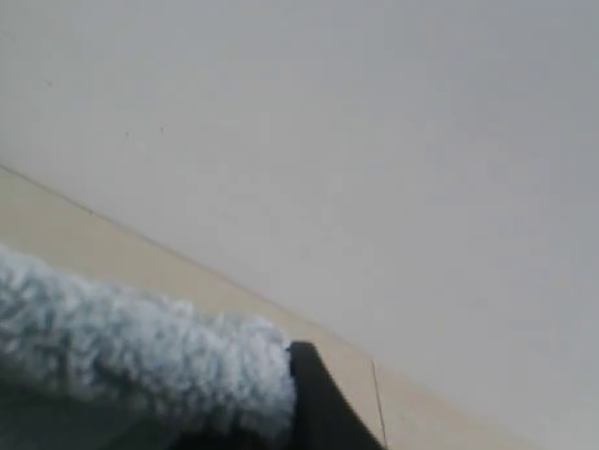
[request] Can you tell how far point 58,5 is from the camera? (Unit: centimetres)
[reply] 53 centimetres
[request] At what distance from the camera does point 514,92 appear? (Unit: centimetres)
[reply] 56 centimetres
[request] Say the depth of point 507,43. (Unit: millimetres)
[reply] 532 millimetres
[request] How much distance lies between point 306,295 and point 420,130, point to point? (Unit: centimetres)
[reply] 23 centimetres
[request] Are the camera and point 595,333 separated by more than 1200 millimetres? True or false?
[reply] false
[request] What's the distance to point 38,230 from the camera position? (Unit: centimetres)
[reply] 59 centimetres
